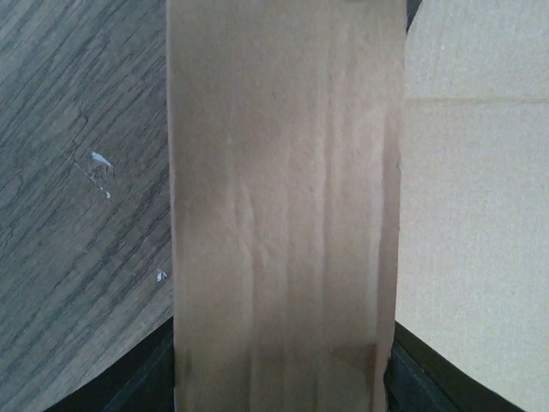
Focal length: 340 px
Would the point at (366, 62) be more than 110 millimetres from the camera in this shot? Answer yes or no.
No
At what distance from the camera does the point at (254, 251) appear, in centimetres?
7.0 centimetres
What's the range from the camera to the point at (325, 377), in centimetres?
7.4 centimetres
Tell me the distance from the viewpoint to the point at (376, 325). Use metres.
0.073 metres
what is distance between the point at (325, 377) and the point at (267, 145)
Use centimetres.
5.2 centimetres
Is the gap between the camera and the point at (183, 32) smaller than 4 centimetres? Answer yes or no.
No
